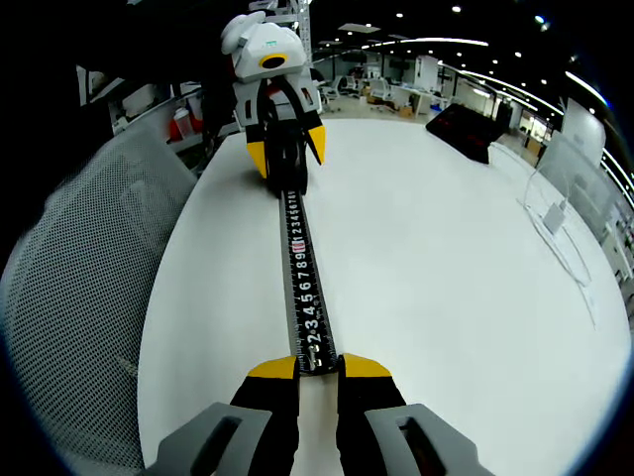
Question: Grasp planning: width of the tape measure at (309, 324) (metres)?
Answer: ~0.027 metres

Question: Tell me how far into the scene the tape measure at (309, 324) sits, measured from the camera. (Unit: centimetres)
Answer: ~13.4 centimetres

